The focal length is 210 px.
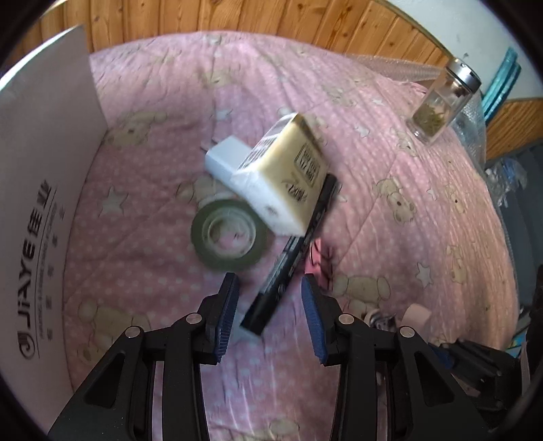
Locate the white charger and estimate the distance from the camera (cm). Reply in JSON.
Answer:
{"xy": [226, 159], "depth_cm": 13.7}

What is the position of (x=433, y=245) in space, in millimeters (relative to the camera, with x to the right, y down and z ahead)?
(183, 22, 179)

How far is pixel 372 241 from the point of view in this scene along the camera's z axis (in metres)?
0.160

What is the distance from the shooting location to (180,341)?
0.062 m

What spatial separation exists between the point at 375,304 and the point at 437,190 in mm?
217

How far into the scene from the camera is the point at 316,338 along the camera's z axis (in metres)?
0.078

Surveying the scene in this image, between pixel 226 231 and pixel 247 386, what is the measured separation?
0.101m

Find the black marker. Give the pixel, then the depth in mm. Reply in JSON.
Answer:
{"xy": [295, 251], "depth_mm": 129}

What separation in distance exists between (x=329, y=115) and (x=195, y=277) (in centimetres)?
22.9

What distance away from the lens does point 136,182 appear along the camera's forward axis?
0.135 metres

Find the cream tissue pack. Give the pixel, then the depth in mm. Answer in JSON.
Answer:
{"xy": [292, 180], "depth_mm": 120}

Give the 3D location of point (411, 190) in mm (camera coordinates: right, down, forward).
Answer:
(169, -42, 205)

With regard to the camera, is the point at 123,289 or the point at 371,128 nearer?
the point at 123,289

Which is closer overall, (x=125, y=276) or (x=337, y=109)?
(x=125, y=276)

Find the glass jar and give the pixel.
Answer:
(441, 102)

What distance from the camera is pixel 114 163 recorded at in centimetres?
13.6

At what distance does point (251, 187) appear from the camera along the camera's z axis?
4.35 inches

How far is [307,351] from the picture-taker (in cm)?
11.5

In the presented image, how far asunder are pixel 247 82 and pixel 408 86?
1.870 ft

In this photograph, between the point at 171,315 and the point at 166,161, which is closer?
the point at 171,315

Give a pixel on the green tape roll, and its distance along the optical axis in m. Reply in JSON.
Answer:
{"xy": [229, 236], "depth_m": 0.134}

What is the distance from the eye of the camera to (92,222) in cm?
11.4

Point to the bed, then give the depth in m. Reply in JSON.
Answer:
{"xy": [390, 210], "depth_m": 0.181}
